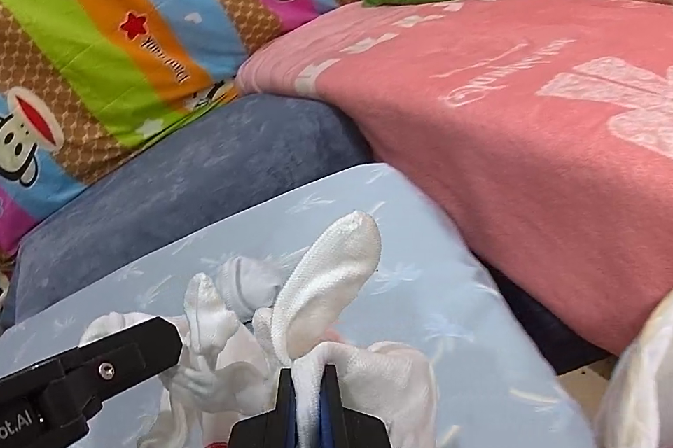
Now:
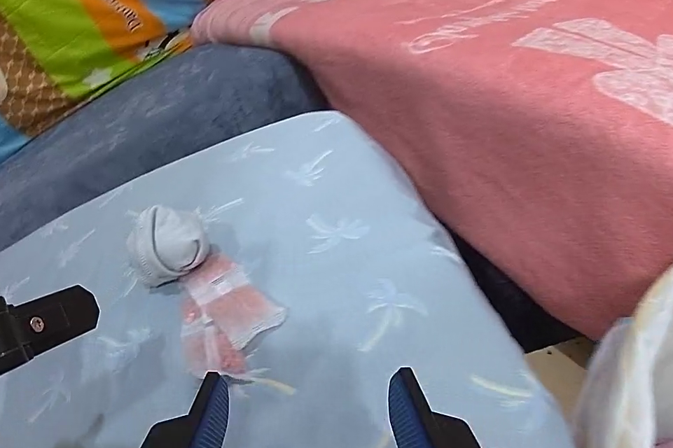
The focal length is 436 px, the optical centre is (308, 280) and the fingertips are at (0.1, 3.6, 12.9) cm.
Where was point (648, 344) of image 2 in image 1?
[652, 355]
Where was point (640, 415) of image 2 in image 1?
[646, 414]
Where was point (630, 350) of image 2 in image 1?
[637, 361]
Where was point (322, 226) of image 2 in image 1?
[381, 270]
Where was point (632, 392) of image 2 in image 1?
[638, 396]
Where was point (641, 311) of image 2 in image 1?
[648, 328]
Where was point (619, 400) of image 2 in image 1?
[628, 402]
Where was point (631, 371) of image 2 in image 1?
[638, 379]
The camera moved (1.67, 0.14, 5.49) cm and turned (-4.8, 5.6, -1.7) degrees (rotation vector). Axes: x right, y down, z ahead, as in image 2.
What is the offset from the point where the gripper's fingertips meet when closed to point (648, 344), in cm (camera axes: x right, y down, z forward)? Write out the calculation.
Same point in image 1: (652, 355)
Lens distortion: too large to triangulate
Estimated depth ≈ 16.5 cm
Right of the camera ≈ 16.8 cm
Down from the camera ≈ 3.1 cm
From the fingertips = (right, down, depth) − fingertips = (16.8, 3.1, 16.5) − (0.1, 3.6, 12.9) = (16.7, -0.5, 3.6) cm
Would the fingertips close on that exact spot? no
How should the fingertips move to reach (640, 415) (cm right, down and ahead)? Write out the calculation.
Same point in image 1: (646, 414)
Lens distortion: too large to triangulate
Estimated depth ≈ 14.6 cm
Right of the camera ≈ 14.9 cm
Down from the camera ≈ 6.1 cm
From the fingertips = (right, down, depth) − fingertips = (14.9, 6.1, 14.6) − (0.1, 3.6, 12.9) = (14.8, 2.5, 1.7) cm
Would the fingertips close on that exact spot? no
